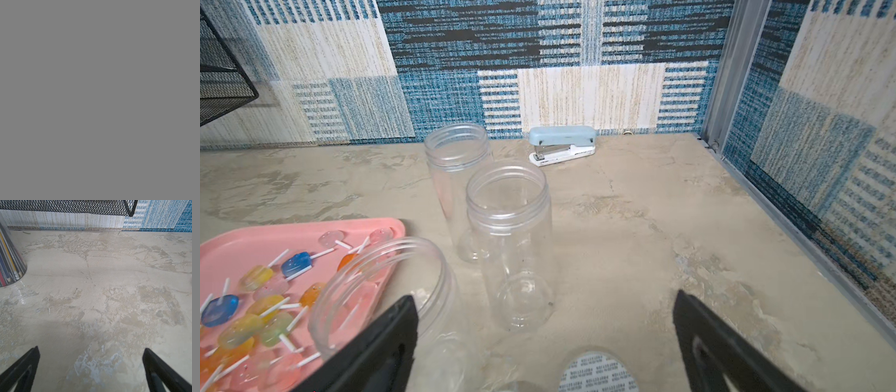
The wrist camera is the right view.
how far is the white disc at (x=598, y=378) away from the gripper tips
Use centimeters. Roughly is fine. Around 12cm.
